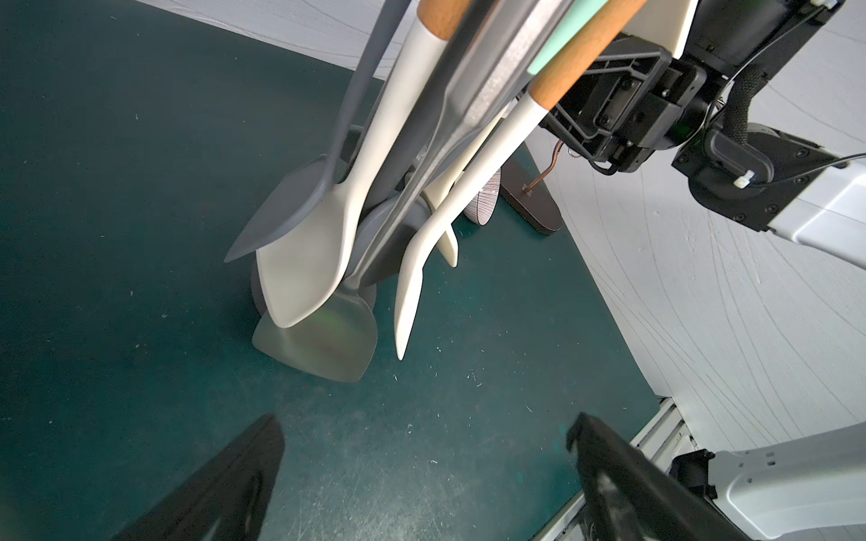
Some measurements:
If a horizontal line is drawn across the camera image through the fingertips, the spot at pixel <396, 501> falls below it.
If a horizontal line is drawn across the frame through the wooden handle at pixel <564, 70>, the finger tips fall below it.
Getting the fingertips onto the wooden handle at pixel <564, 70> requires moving 5 centimetres to the right, 10 centimetres up and 7 centimetres forward.
